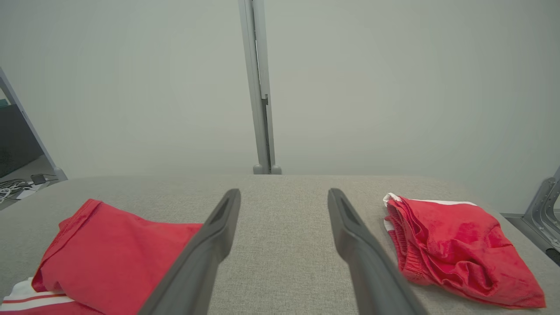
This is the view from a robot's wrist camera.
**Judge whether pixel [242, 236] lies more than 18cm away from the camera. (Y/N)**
Y

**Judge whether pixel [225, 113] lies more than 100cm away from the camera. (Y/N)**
N

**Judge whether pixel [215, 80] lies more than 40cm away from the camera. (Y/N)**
Y

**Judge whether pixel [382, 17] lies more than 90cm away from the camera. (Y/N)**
N

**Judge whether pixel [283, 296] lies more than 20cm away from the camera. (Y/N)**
Y

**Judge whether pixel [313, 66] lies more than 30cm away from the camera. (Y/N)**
Y

